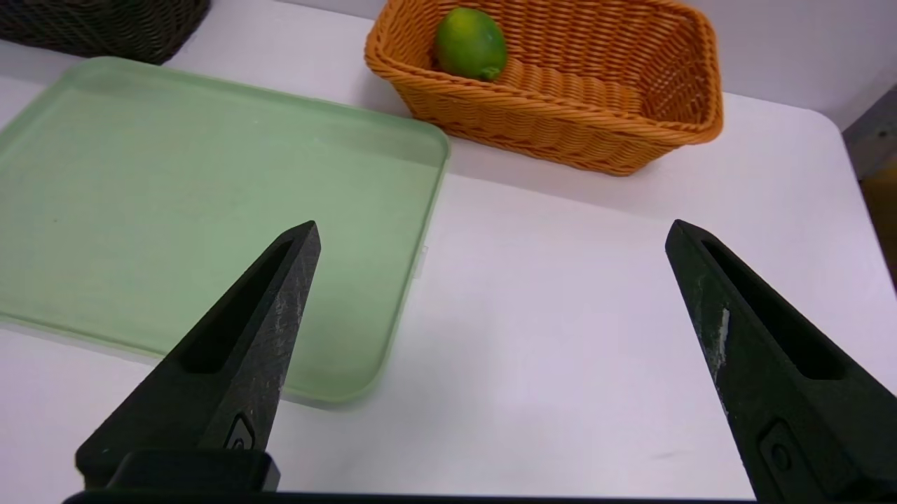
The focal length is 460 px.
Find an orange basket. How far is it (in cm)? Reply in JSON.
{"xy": [621, 81], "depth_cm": 48.3}
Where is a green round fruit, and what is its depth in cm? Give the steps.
Position in the image: (471, 50)
Edges: (436, 38), (506, 48)
Apparent size = √((506 − 436)² + (48 − 38)²) = 71 px
Physical size ≈ 6.6 cm
Distance from the camera = focal length × physical size / apparent size = 460 × 6.6 / 71 = 42.8 cm
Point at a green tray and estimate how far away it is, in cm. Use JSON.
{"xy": [169, 163], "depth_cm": 39.9}
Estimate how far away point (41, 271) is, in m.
0.34
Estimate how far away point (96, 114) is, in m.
0.42
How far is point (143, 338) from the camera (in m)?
0.32
